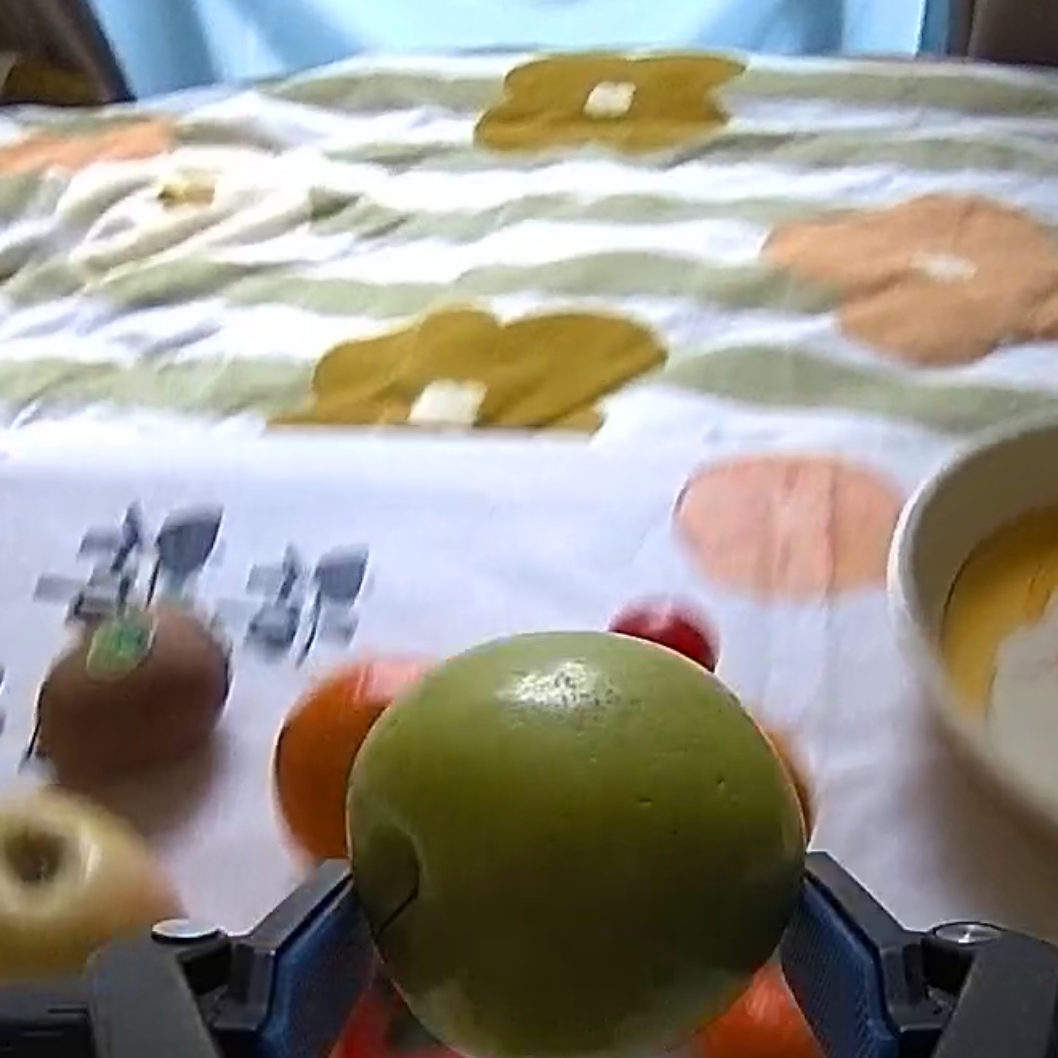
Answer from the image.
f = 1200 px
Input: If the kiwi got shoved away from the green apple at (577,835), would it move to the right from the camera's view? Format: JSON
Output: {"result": "no"}
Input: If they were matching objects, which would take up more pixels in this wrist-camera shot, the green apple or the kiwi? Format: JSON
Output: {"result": "the green apple"}
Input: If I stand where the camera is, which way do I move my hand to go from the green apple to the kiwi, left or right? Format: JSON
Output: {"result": "left"}
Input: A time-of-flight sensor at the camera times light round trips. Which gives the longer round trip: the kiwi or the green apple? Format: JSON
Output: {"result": "the kiwi"}
